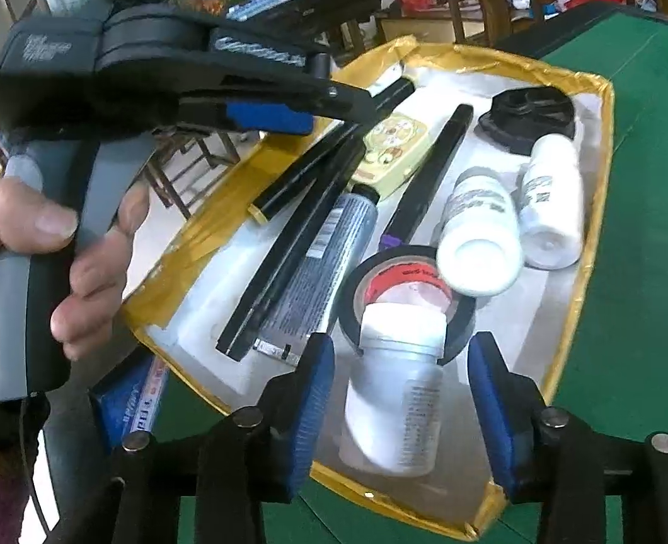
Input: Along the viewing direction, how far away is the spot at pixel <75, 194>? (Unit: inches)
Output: about 4.7 in
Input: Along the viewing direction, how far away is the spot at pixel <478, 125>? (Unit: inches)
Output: about 9.4 in
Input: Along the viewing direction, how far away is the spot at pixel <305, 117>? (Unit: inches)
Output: about 8.8 in
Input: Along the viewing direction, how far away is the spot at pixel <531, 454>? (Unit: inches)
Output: about 2.6 in
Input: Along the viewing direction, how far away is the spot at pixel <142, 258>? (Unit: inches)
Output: about 62.9 in
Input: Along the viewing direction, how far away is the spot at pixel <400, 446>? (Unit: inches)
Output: about 4.6 in
